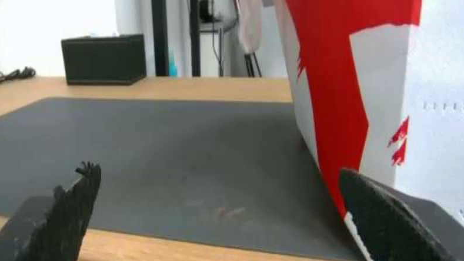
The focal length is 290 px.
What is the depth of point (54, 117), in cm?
57.5
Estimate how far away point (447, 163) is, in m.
0.188
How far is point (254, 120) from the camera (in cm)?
51.5
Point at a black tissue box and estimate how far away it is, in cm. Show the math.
Location: (95, 60)
Edge pixels: (64, 62), (145, 58)
Apparent size = sqrt((145 - 64)^2 + (62 - 58)^2) = 81 px
True size: about 22.7 cm
Depth = focal length * true size / apparent size = 290 * 22.7 / 81 = 81.3 cm
